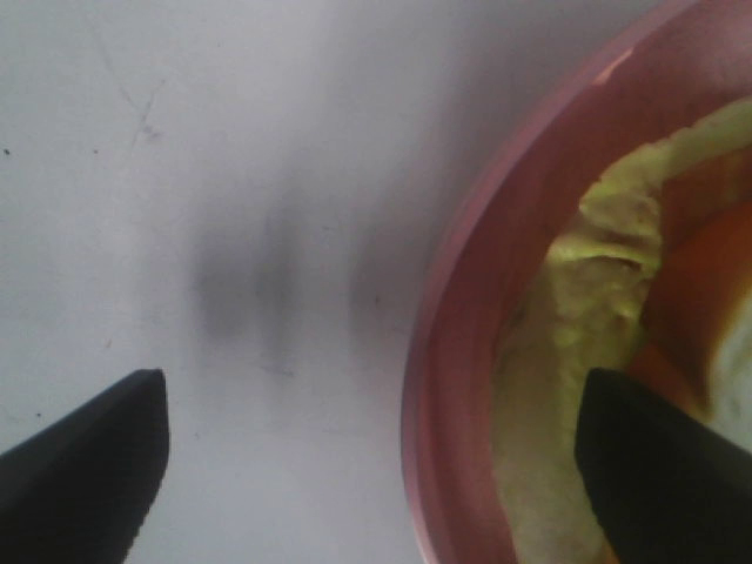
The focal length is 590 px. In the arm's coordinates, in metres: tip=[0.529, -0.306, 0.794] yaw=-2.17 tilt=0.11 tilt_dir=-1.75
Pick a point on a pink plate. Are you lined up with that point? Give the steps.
Pink plate: at (471, 306)
Spot straight below the gripper: (359, 329)
Offset right in the picture ≈ 0.026 m
Offset up in the picture ≈ 0.012 m
Picture right, in the arm's axes = (cos(yaw), sin(yaw)) = (cos(-2.17), sin(-2.17)) = (-0.564, -0.826)
Picture up, in the arm's axes = (-sin(yaw), cos(yaw)) = (0.826, -0.564)
Move = offset right * picture right + offset up * picture up = 0.026 * (-0.564, -0.826) + 0.012 * (0.826, -0.564) = (-0.005, -0.028) m
Target = tip + move = (0.529, -0.306) + (-0.005, -0.028) = (0.524, -0.334) m
Length of the move = sqrt((-0.005)^2 + (-0.028)^2) = 0.028 m
Lined up (within 0.02 m)? 0.028 >= 0.02, so no
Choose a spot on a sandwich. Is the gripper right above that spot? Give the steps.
Sandwich: at (588, 293)
Spot straight below the gripper: (359, 329)
Offset right in the picture ≈ 0.051 m
Offset up in the picture ≈ 0.018 m
Picture right, in the arm's axes = (cos(yaw), sin(yaw)) = (cos(-2.17), sin(-2.17)) = (-0.564, -0.826)
Picture up, in the arm's axes = (-sin(yaw), cos(yaw)) = (0.826, -0.564)
Move = offset right * picture right + offset up * picture up = 0.051 * (-0.564, -0.826) + 0.018 * (0.826, -0.564) = (-0.014, -0.052) m
Target = tip + move = (0.529, -0.306) + (-0.014, -0.052) = (0.515, -0.358) m
Length of the move = sqrt((-0.014)^2 + (-0.052)^2) = 0.054 m
Lined up (within 0.02 m)? 0.054 >= 0.02, so no
